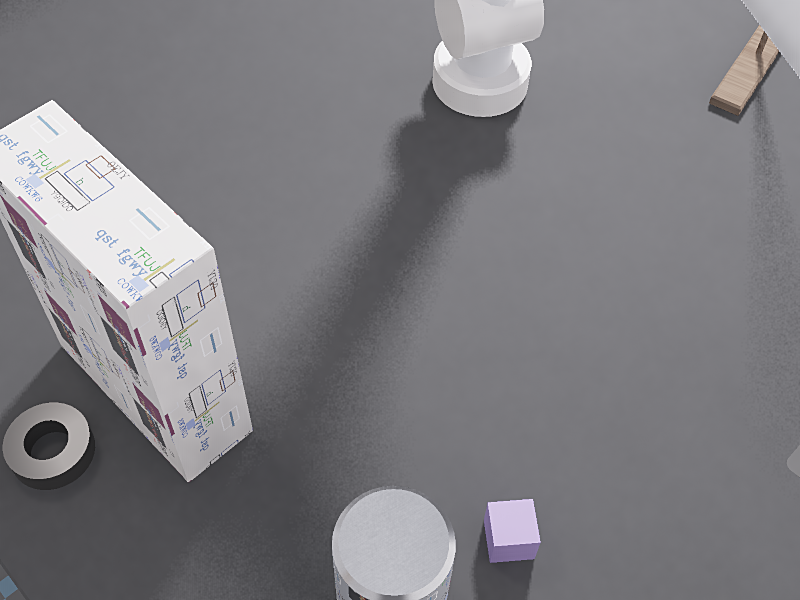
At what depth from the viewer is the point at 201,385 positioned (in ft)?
2.204

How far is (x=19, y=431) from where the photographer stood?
0.747 m

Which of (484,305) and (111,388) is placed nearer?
(111,388)

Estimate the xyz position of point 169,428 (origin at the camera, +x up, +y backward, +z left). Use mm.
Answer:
(-85, -676, 152)

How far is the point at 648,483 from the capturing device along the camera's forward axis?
0.754 meters

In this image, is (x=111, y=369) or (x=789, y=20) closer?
(x=789, y=20)

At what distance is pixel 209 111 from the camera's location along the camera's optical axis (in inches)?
37.68

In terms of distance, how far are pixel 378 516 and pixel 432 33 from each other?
56.7cm

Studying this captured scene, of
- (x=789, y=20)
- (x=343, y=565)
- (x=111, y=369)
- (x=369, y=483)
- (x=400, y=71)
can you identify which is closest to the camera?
(x=789, y=20)

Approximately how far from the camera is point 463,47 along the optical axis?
0.887 meters

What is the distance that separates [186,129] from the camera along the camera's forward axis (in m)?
0.944

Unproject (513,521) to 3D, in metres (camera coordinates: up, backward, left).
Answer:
(-0.151, -0.702, -0.078)

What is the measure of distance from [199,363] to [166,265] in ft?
0.319

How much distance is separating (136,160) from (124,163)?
0.011m

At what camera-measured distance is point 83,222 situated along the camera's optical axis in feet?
1.941

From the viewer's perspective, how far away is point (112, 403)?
0.783 m

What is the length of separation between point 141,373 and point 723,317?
0.471 m
